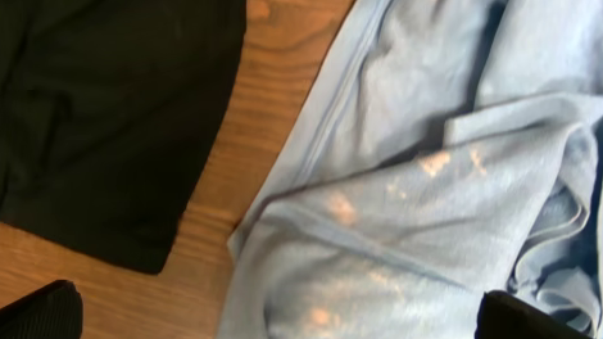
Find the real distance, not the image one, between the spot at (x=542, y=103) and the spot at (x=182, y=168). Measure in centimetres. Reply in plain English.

The distance separating the spot at (x=542, y=103) and the spot at (x=182, y=168) is roughly 19.5cm.

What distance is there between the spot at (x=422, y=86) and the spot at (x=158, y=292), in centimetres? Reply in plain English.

Between the spot at (x=422, y=86) and the spot at (x=158, y=292), the distance is 19.7cm.

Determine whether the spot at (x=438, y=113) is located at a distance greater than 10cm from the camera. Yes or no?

yes

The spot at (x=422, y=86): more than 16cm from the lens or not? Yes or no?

yes

